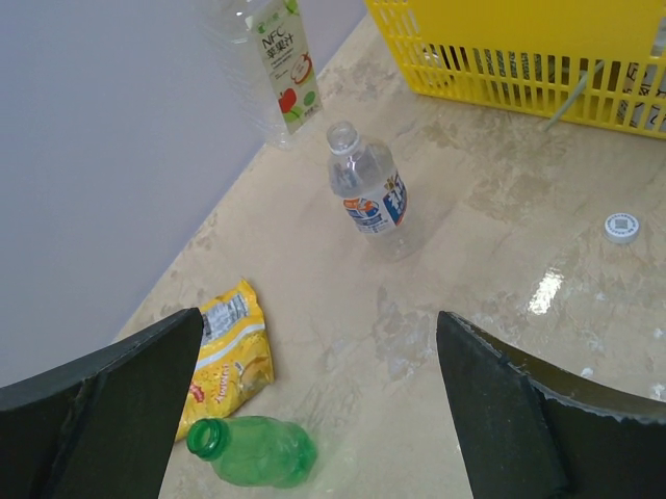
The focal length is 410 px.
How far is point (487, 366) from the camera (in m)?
0.098
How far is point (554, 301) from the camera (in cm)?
40.9
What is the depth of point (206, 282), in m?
0.624
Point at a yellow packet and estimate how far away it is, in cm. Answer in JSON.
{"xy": [234, 363], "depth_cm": 50.0}
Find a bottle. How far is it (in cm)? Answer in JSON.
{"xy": [253, 451], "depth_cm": 33.9}
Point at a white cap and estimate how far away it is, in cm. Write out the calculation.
Location: (620, 226)
Edges: (622, 213), (622, 243)
Size in pixels = 243 − 213 = 30 px
Real size ≈ 3.2 cm
Distance = focal length × real size ÷ size in pixels = 410 × 3.2 ÷ 30 = 43.7 cm
